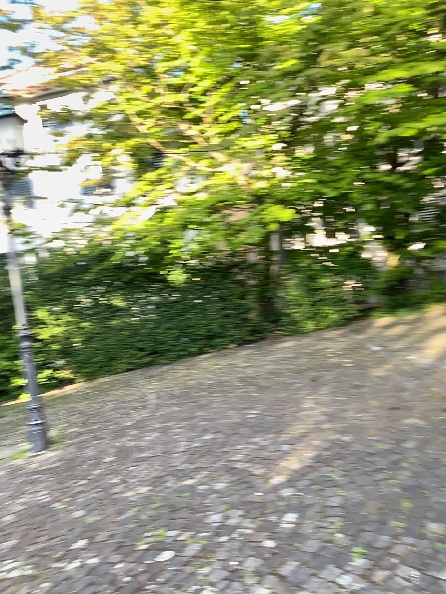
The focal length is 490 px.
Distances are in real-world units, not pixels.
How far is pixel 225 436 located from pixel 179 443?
1.35 feet

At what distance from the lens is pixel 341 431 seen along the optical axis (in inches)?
147

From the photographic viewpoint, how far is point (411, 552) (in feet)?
6.92

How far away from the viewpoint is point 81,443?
4984 millimetres

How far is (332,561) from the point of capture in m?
2.14

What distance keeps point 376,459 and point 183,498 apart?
1.23m

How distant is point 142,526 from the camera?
2.83m

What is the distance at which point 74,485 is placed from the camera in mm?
3762

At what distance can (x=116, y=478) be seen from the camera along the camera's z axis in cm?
372

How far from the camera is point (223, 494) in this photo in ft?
10.0

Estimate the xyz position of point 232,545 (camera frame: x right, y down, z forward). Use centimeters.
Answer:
(5, 126, 245)

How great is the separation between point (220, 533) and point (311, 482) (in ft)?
2.15

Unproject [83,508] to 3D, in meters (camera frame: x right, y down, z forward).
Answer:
(-0.91, 1.44, 3.26)

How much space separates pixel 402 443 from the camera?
326 cm

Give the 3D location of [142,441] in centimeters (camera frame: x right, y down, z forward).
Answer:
(-75, 140, 458)
